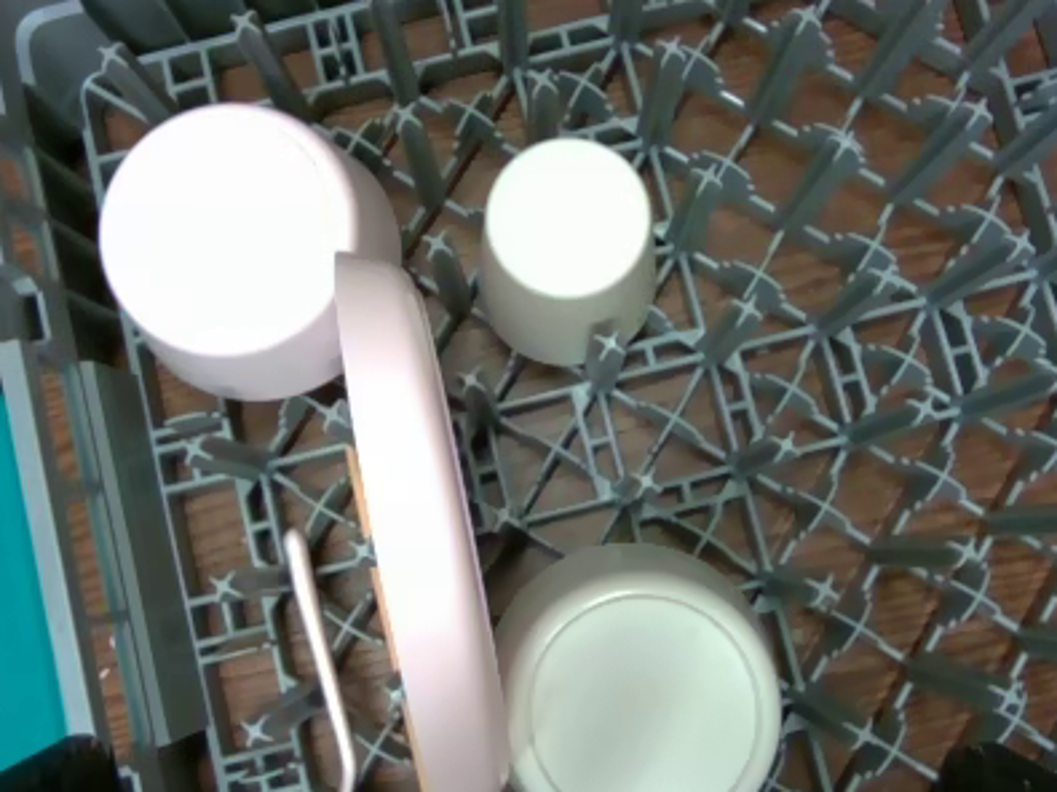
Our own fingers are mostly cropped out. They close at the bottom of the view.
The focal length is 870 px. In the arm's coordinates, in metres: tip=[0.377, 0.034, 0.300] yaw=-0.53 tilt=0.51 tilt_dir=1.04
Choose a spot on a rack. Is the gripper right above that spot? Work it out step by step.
Rack: at (1018, 338)
Where the gripper would land: (531, 618)
Error right in the picture: about 0.211 m
Error up in the picture: about 0.115 m
Picture right, in the arm's axes = (cos(yaw), sin(yaw)) = (cos(-0.53), sin(-0.53)) = (0.863, -0.506)
Picture up, in the arm's axes = (-sin(yaw), cos(yaw)) = (0.506, 0.863)
Move = error right * picture right + error up * picture up = 0.211 * (0.863, -0.506) + 0.115 * (0.506, 0.863) = (0.240, -0.008) m
Target = tip + move = (0.377, 0.034) + (0.240, -0.008) = (0.617, 0.026) m
Distance to move = sqrt(0.240^2 + (-0.008)^2) = 0.240 m
Lined up (within 0.02 m)? 0.240 >= 0.02, so no
